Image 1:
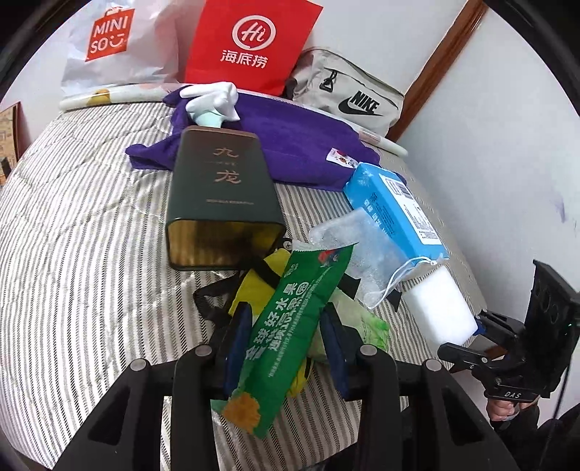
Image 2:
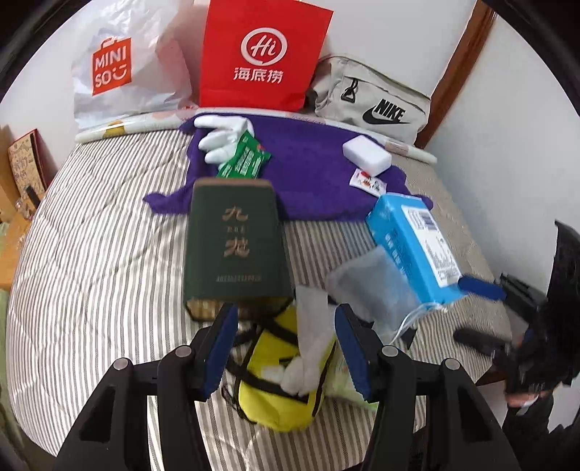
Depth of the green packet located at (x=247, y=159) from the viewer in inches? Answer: roughly 10.9 inches
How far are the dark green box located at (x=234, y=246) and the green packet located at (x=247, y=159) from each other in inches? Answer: roughly 6.6 inches
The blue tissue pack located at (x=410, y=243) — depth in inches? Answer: roughly 8.9 inches
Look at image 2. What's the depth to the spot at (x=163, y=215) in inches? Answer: roughly 9.1 inches
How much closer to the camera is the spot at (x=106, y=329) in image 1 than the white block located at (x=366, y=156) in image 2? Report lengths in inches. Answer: 9.0 inches
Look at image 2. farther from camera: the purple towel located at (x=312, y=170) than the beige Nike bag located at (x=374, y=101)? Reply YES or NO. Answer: NO
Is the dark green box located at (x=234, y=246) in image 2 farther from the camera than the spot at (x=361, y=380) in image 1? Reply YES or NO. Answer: YES
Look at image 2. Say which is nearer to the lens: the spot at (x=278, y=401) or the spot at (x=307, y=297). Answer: the spot at (x=278, y=401)
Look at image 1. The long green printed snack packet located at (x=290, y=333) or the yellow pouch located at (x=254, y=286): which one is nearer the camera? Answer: the long green printed snack packet
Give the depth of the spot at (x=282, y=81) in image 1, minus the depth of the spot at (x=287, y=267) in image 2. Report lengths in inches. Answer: 8.9 inches
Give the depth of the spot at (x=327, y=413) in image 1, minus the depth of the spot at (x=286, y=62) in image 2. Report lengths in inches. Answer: -6.9 inches
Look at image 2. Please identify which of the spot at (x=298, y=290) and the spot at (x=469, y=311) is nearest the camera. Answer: the spot at (x=298, y=290)
